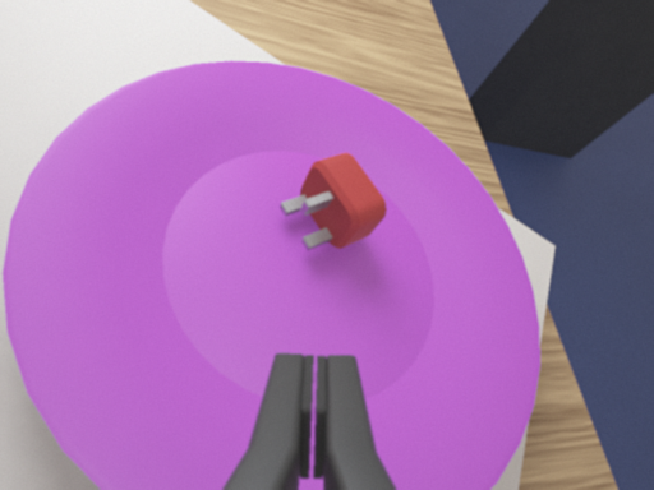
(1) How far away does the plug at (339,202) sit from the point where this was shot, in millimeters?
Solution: about 198 millimeters
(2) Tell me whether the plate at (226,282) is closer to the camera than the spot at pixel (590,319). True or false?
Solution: true
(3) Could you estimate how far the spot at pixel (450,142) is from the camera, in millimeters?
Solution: about 311 millimeters
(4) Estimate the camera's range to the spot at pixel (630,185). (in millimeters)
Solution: about 2060 millimeters
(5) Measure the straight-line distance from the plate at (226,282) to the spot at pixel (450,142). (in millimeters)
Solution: about 207 millimeters
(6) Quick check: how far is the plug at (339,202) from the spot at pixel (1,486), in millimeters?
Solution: about 162 millimeters
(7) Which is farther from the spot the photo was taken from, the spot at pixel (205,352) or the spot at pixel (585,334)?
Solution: the spot at pixel (585,334)
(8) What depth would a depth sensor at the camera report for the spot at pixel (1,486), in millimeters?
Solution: about 133 millimeters
